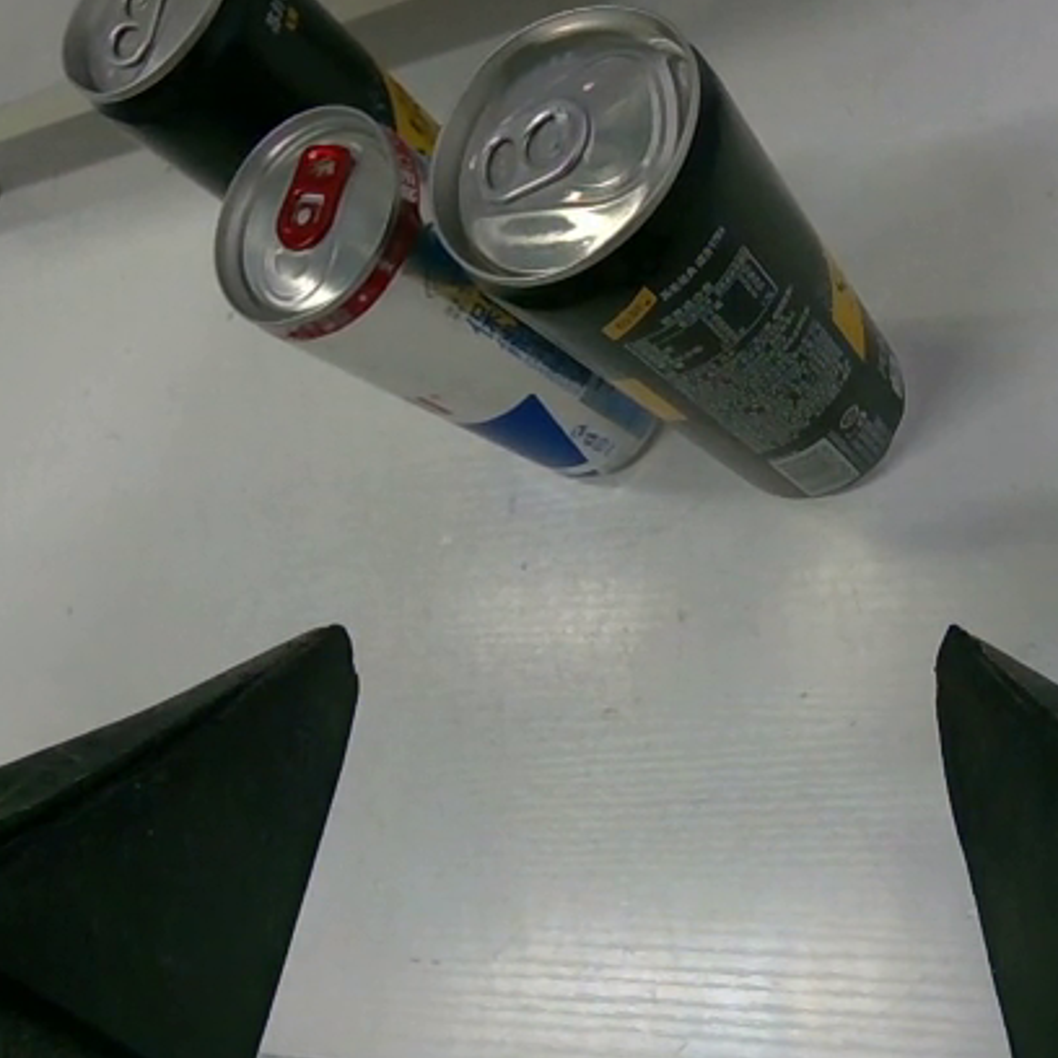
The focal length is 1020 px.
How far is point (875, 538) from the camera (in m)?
0.29
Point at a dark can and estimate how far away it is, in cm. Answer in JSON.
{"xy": [608, 195], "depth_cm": 17.1}
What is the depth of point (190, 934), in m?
0.10
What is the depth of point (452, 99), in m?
0.39
